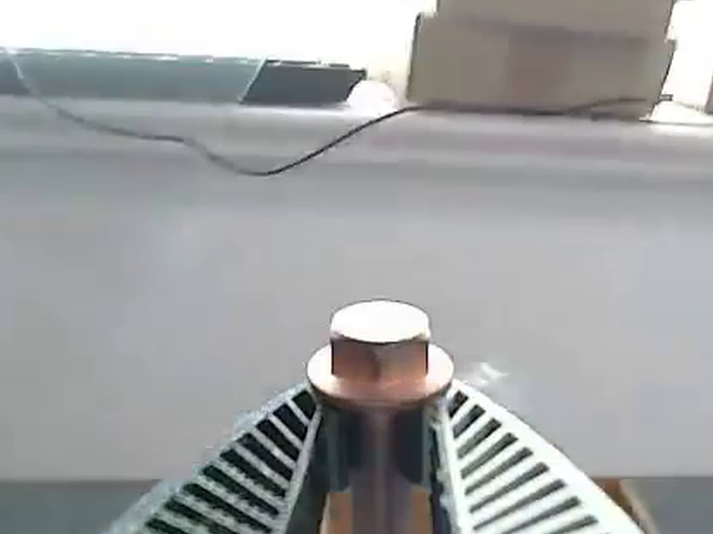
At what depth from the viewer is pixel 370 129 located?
444 mm

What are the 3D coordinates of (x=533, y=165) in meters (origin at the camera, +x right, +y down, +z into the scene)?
(0.108, -0.062, 0.473)

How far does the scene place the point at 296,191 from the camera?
0.471m

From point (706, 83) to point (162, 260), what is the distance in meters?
0.347

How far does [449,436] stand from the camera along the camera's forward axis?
104 mm

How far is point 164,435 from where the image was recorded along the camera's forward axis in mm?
521

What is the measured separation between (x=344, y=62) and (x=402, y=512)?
33.9cm

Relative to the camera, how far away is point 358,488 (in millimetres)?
118

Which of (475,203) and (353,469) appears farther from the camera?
(475,203)

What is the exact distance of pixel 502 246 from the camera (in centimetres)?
50.2

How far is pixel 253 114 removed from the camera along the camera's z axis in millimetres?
445

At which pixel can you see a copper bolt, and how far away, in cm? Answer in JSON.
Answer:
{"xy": [378, 359], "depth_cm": 11.1}

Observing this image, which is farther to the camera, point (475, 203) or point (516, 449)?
point (475, 203)

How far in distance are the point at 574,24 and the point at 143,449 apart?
0.374 meters

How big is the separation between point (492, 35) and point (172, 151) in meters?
0.192

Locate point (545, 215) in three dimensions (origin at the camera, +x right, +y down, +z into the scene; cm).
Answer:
(12.1, -3.3, 49.7)

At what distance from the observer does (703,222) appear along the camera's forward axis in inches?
20.03

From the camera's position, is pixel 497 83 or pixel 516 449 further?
pixel 497 83

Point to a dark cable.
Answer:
(268,174)
